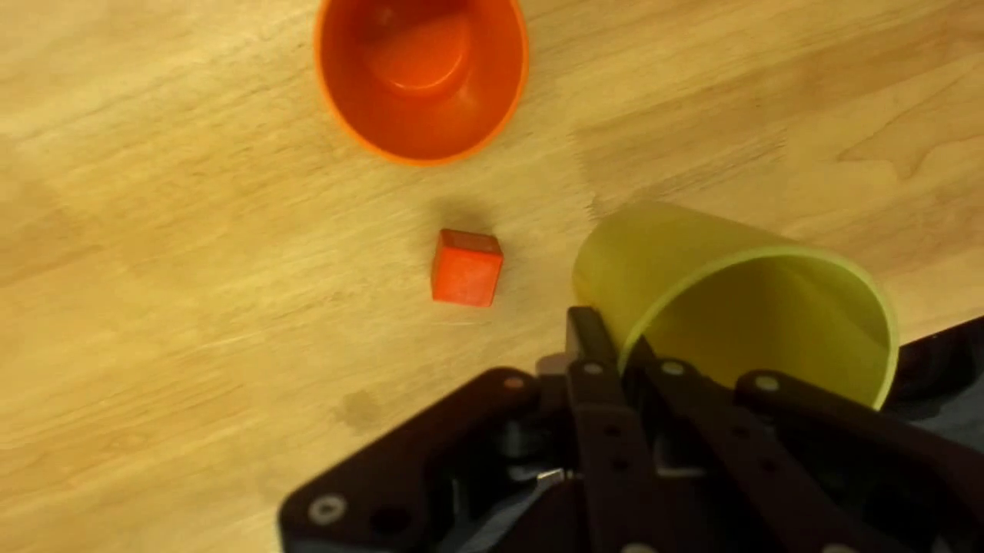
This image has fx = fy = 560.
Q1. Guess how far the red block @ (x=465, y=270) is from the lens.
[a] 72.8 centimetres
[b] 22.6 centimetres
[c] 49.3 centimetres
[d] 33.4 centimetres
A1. [d]

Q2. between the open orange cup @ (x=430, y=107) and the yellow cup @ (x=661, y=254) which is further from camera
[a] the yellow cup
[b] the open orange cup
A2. [b]

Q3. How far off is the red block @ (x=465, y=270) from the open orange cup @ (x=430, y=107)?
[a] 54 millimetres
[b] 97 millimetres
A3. [b]

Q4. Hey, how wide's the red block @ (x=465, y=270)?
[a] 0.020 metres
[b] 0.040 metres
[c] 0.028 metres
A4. [b]

